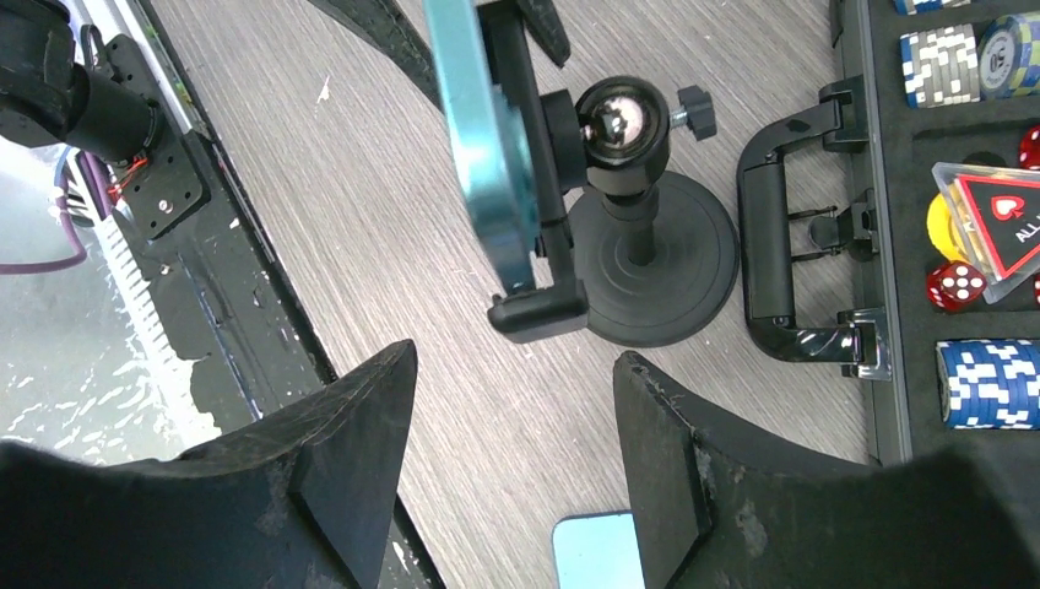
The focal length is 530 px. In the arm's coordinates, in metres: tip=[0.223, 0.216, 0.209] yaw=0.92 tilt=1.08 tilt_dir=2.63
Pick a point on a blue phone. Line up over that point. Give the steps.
Blue phone: pixel (594, 539)
Where the gripper would land: (596, 376)
Error right in the image ≈ -0.004 m
Error up in the image ≈ -0.097 m
Image right, in the arm's axes = (cos(yaw), sin(yaw)) = (cos(0.92), sin(0.92)) = (0.606, 0.796)
Image up, in the arm's axes = (-sin(yaw), cos(yaw)) = (-0.796, 0.606)
Move = error right · image right + error up · image up = -0.004 · (0.606, 0.796) + (-0.097) · (-0.796, 0.606) = (0.075, -0.062) m
New position = tip + move = (0.223, 0.216) + (0.075, -0.062) = (0.298, 0.154) m
Distance to move = √(0.075² + (-0.062)²) = 0.097 m
Lined up before moving (within 0.02 m)? 0.097 ≥ 0.02, so no
